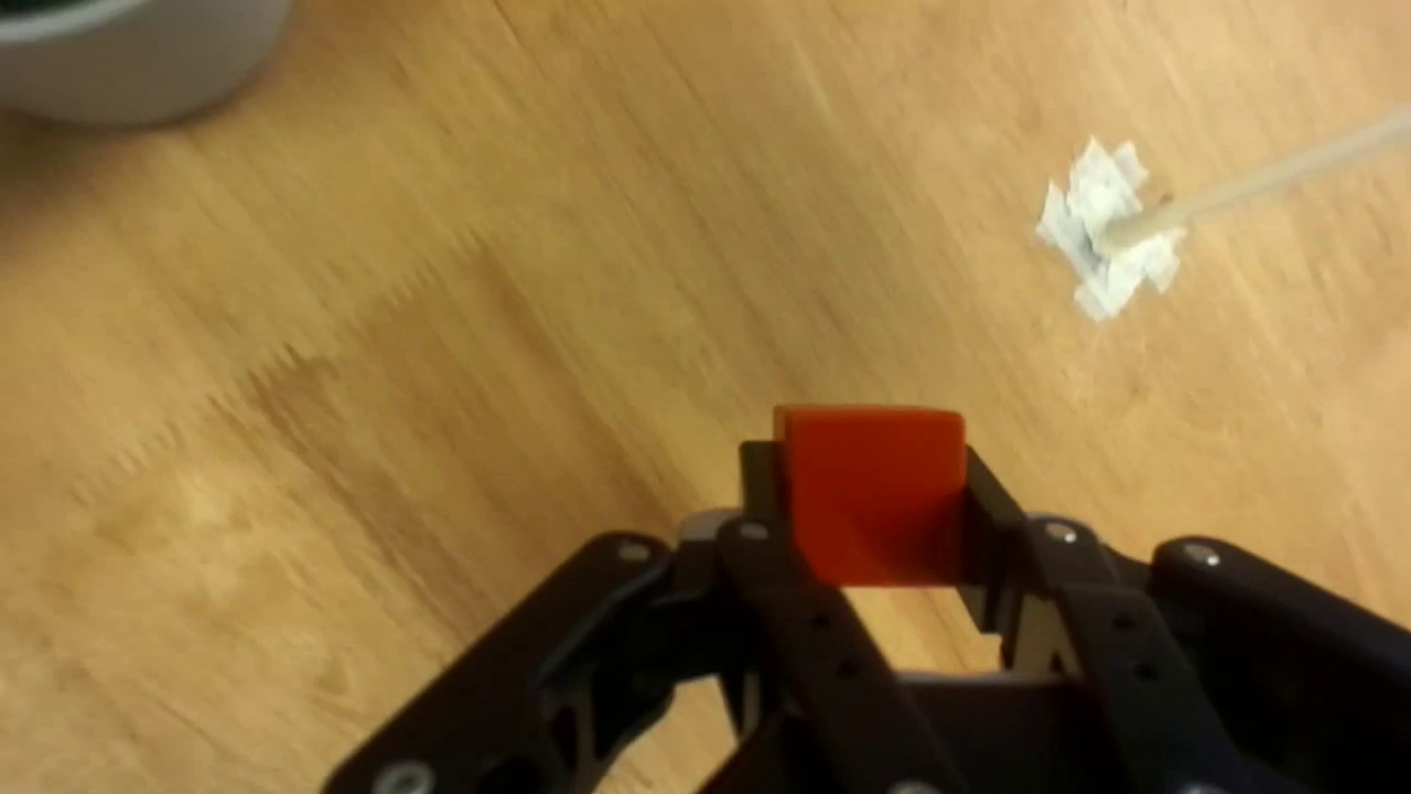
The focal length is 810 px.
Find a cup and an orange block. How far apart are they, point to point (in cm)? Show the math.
Cup: at (110, 62), depth ≈ 13.1 cm
Orange block: at (874, 459), depth ≈ 14.9 cm
Difference across the image ≈ 14.3 cm
Depth difference = 14.9 - 13.1 = 1.8 cm
Straight-line distance = √(difference across the image² + depth difference²) = √(14.3² + 1.8²) = 14.4 cm
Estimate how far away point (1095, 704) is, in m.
0.085
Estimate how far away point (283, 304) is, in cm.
18.1
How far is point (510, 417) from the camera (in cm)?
19.5
